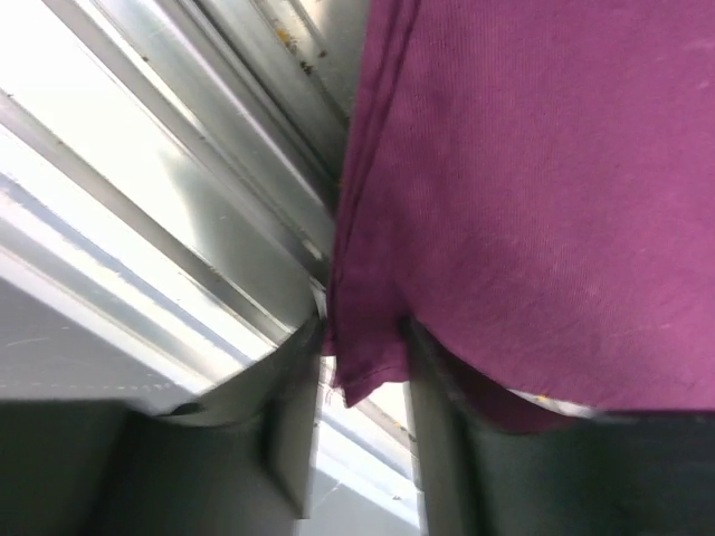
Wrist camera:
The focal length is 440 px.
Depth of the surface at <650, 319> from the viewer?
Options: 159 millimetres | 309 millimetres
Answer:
159 millimetres
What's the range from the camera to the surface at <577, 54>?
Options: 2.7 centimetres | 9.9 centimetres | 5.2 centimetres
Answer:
9.9 centimetres
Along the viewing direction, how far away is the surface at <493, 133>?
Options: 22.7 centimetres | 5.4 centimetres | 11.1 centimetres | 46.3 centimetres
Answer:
11.1 centimetres
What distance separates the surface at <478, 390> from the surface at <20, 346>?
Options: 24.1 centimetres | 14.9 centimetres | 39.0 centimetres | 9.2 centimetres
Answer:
14.9 centimetres
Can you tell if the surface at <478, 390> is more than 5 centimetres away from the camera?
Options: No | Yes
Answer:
Yes
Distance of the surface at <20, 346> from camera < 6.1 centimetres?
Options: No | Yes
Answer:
No
